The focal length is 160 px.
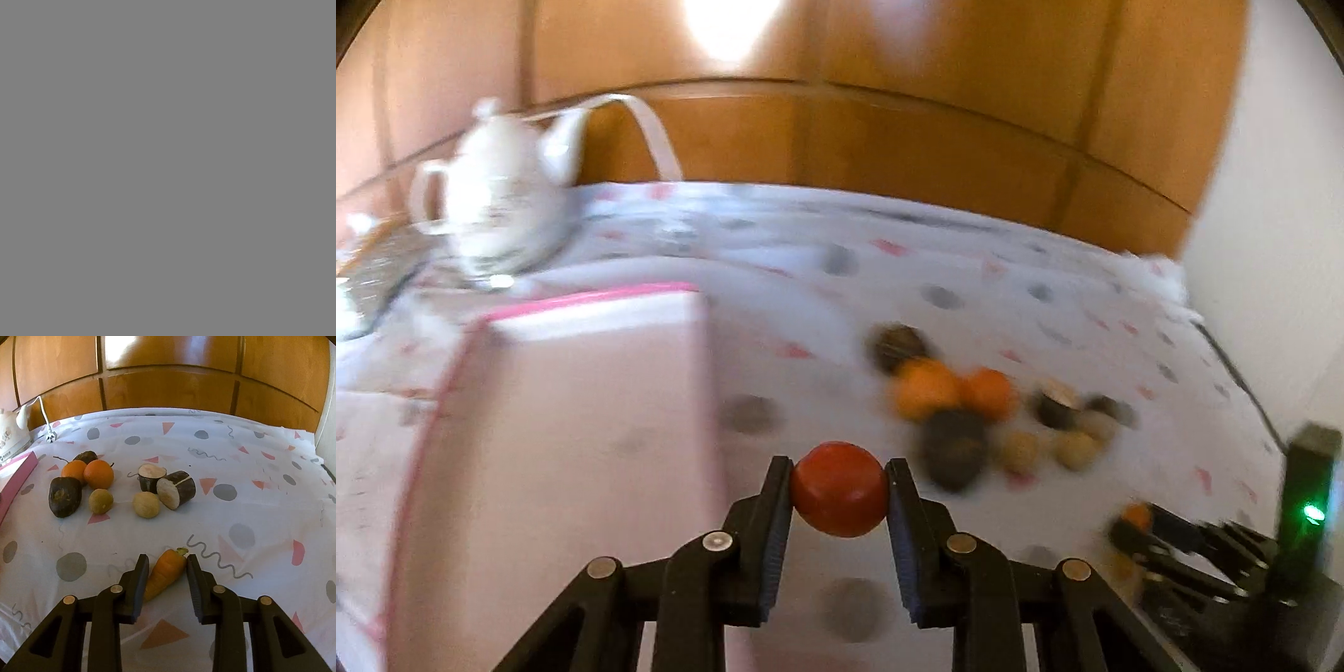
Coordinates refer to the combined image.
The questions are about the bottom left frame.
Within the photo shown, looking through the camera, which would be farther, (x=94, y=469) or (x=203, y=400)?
(x=203, y=400)

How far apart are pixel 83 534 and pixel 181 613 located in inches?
4.62

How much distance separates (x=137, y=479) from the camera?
0.681 ft

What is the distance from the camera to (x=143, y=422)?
299 mm

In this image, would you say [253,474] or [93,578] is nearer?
[93,578]

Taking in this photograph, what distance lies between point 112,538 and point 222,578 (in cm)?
10.6

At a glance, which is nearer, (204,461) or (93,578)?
(93,578)

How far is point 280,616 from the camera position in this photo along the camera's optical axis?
4.6 cm

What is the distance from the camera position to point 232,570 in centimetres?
12.0

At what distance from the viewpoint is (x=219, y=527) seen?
0.505 ft

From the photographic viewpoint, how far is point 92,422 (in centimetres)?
39.0

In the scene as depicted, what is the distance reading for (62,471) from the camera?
0.576ft

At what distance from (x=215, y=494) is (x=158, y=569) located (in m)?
0.118

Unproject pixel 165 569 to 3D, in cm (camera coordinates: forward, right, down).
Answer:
(10.7, -0.2, 4.7)

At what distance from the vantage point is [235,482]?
0.684 feet

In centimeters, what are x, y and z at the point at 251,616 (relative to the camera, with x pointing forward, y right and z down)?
(5.8, 4.4, 5.7)

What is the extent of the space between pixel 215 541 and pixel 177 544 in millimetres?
37
